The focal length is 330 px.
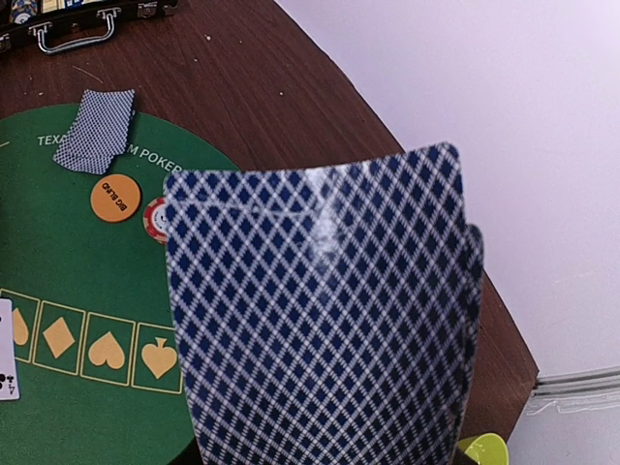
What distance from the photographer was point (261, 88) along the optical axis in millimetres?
396

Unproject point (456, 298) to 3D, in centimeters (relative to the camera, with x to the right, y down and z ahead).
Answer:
(2.6, 1.3, 5.5)

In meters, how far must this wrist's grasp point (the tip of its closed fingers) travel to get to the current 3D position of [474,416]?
0.395

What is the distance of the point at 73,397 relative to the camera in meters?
0.192

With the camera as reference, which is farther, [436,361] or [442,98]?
[442,98]

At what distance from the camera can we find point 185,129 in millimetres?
328

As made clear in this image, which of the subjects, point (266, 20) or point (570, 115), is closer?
point (570, 115)

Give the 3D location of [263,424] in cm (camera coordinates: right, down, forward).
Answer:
(-1.0, 3.7, 5.5)

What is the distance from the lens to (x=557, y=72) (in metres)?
0.279

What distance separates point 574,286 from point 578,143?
0.680 feet

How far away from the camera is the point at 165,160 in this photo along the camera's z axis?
0.304 metres

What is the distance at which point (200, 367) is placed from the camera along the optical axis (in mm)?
54

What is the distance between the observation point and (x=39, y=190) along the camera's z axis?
0.233 meters

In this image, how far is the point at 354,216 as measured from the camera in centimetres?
5.7

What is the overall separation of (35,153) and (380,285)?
353 millimetres

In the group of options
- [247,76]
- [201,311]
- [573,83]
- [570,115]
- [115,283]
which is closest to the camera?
[201,311]

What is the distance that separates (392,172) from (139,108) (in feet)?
1.147

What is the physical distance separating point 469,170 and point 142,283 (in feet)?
1.394

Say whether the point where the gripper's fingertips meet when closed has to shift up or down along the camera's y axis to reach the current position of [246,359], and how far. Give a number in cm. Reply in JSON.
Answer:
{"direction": "up", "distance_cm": 3.1}

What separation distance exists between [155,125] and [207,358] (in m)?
0.327

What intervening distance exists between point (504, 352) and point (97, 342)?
52.3 cm

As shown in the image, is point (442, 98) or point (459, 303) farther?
point (442, 98)

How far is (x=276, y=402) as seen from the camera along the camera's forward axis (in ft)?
0.183

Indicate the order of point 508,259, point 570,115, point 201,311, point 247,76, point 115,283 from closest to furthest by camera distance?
point 201,311 → point 115,283 → point 570,115 → point 247,76 → point 508,259

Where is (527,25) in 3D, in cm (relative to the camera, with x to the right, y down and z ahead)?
(24.9, -23.9, 27.7)

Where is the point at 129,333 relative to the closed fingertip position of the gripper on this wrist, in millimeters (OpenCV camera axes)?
(-155, 32, 142)

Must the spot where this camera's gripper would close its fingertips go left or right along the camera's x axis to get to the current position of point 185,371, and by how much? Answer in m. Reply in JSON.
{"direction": "left", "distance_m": 0.025}
